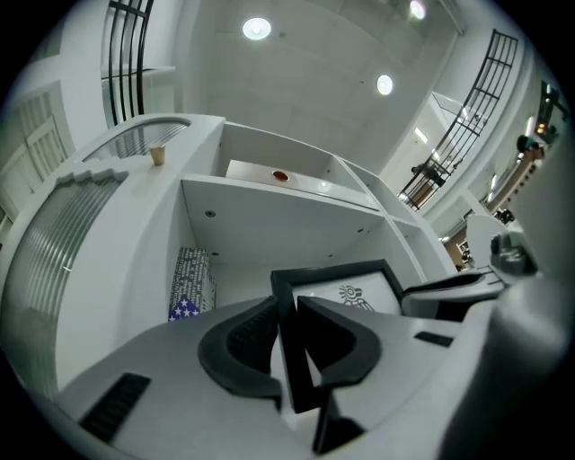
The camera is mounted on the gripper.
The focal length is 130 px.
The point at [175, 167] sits 0.129m from the camera.
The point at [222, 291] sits 0.284m from the camera.
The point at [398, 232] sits 0.261m from the camera.
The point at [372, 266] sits 0.137m from the camera.
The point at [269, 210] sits 0.205m from the camera.
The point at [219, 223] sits 0.205m from the camera.
